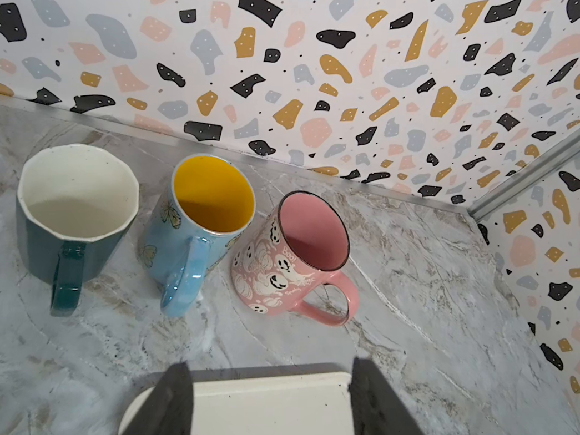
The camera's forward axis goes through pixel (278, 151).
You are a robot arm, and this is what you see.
Express the teal handle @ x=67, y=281's location in a fingertip-centered frame whose axes match the camera (x right, y down, z forward). Units: centimeters.
(-14.2, 1.9, 16.4)
